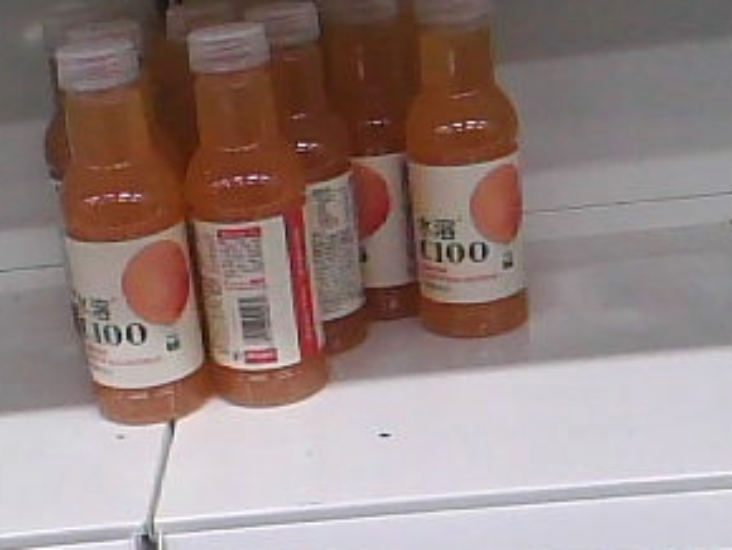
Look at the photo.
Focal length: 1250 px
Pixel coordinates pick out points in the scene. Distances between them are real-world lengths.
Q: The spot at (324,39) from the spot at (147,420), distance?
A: roughly 23.8cm
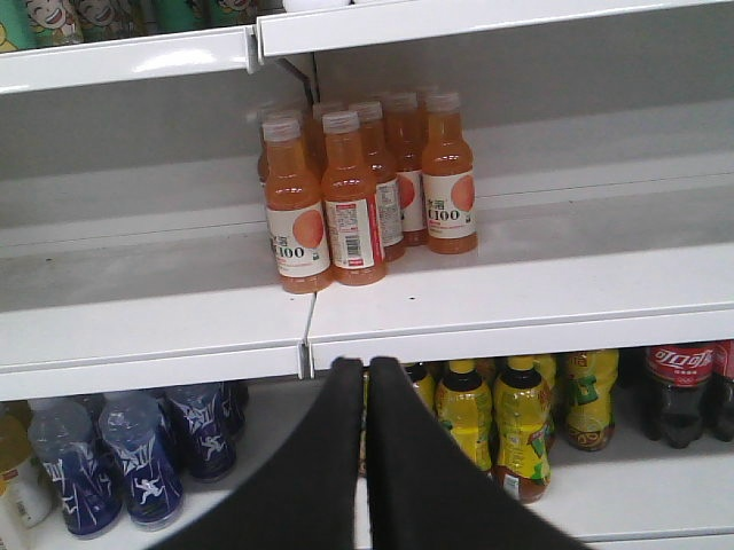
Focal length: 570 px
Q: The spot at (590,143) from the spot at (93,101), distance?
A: roughly 71.6cm
